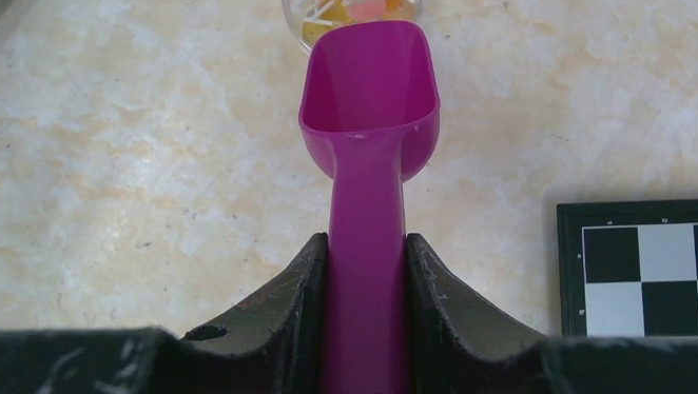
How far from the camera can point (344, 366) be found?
0.105 meters

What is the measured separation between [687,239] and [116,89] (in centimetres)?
40.0

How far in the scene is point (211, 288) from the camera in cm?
32.4

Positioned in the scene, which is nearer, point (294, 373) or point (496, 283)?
point (294, 373)

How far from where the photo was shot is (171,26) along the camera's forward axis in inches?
12.95

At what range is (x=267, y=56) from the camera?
1.059ft

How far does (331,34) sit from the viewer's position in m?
0.226

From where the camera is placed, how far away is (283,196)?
32.1cm

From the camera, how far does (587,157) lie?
302 mm

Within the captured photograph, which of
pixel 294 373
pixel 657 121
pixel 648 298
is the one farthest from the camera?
pixel 657 121

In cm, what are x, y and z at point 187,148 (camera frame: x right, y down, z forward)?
(-11.3, -3.5, 32.7)

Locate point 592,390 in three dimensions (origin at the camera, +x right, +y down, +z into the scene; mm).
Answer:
(17, 13, 31)

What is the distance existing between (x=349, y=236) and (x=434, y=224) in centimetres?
19.3

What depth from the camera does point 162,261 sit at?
1.074 ft

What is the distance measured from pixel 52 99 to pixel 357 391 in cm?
33.6

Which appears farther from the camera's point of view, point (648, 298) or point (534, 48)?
point (534, 48)

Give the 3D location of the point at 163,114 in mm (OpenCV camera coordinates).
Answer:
(-130, -59, 329)

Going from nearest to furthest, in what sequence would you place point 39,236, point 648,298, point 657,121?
1. point 648,298
2. point 657,121
3. point 39,236

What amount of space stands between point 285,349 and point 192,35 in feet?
1.021

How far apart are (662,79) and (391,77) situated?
21.8cm

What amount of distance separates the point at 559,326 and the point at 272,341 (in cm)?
29.0

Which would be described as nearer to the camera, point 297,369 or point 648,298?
point 297,369

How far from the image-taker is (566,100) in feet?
0.998
